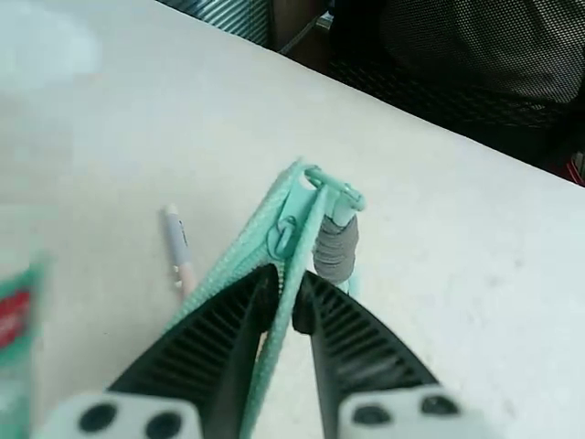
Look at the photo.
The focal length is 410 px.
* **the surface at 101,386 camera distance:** 275 mm
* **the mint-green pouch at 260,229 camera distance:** 146 mm
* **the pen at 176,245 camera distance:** 327 mm
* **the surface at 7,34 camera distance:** 426 mm
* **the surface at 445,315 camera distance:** 328 mm
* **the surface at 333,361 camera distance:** 93 mm
